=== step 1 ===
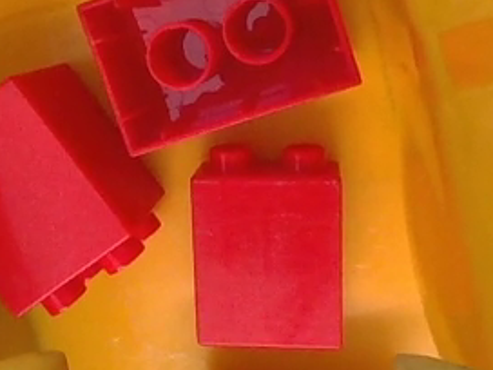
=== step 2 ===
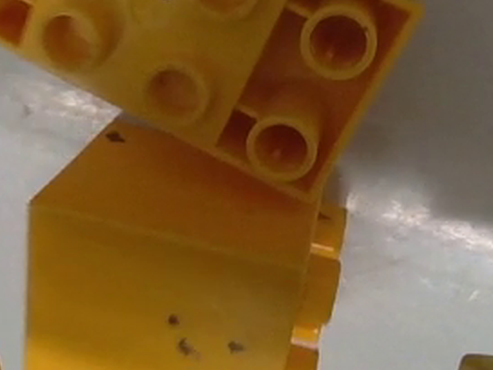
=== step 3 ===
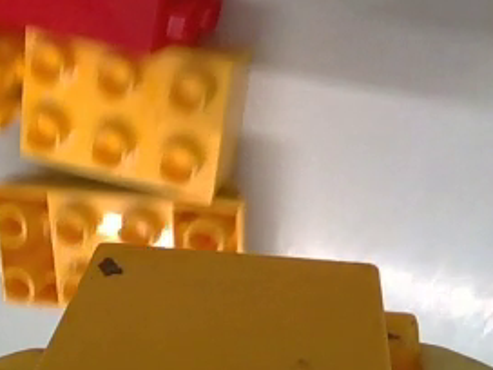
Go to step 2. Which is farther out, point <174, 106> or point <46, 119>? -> Point <46, 119>, by depth.
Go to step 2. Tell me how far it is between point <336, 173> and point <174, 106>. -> I get 3.4 cm.
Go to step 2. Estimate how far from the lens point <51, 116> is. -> It's roughly 12.5 cm from the lens.
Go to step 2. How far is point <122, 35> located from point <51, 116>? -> Straight line: 3.5 cm.
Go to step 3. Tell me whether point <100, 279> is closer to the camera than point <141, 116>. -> yes
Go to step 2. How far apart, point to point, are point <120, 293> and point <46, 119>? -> 4.2 cm or so.
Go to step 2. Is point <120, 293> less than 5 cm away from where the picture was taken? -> no
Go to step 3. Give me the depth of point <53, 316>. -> 20.2 cm, roughly.
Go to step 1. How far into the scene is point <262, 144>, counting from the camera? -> It's about 16.0 cm away.
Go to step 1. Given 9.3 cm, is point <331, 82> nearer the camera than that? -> no
